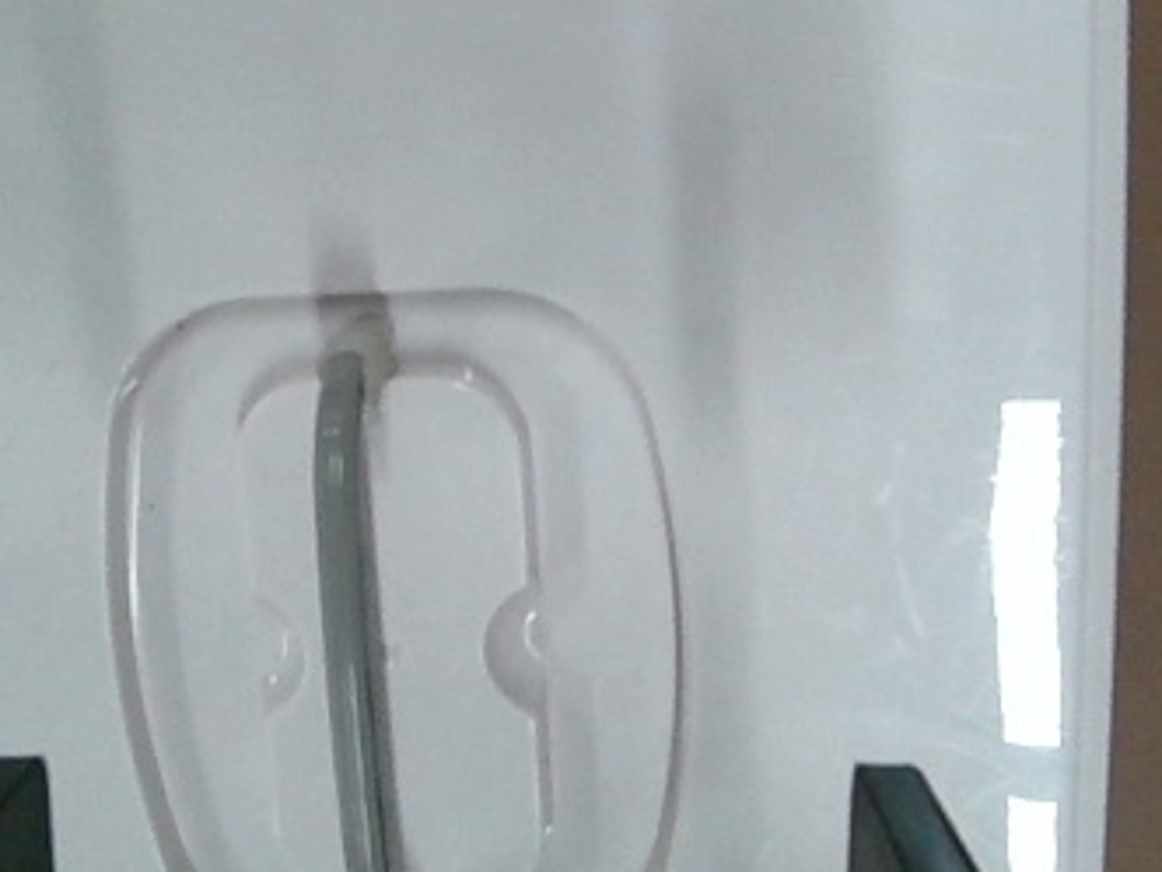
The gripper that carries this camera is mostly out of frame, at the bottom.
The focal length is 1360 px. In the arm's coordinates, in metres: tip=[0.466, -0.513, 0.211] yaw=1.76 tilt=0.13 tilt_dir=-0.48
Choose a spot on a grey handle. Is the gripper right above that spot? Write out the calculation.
Grey handle: pixel (351, 663)
Going straight down, the gripper lands at: (506, 620)
Offset right in the picture ~ -0.024 m
Offset up in the picture ~ -0.001 m
Picture right, in the arm's axes = (cos(yaw), sin(yaw)) = (cos(1.76), sin(1.76)) = (-0.188, 0.982)
Picture up, in the arm's axes = (-sin(yaw), cos(yaw)) = (-0.982, -0.188)
Move = offset right * picture right + offset up * picture up = -0.024 * (-0.188, 0.982) + (-0.001) * (-0.982, -0.188) = (0.005, -0.023) m
Target = tip + move = (0.466, -0.513) + (0.005, -0.023) = (0.471, -0.536) m
Distance to move = sqrt(0.005**2 + (-0.023)**2) = 0.024 m
Lined up (within 0.02 m)? 0.024 >= 0.02, so no
